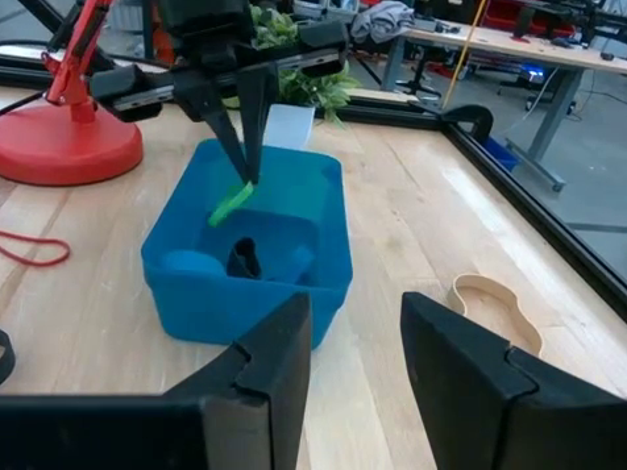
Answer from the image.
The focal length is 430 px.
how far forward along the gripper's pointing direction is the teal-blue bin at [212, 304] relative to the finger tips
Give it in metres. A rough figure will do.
About 0.13 metres, forward only.

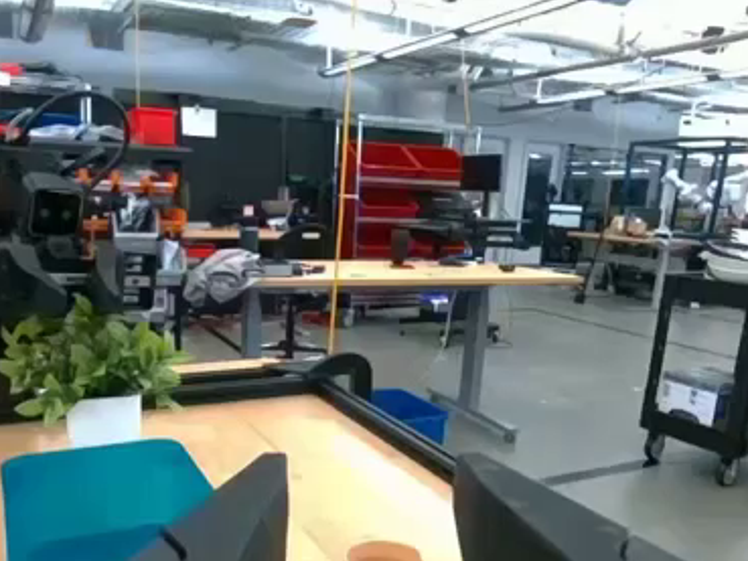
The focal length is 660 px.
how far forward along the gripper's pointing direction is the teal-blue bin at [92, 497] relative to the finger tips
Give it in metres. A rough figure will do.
About 0.33 metres, forward only.

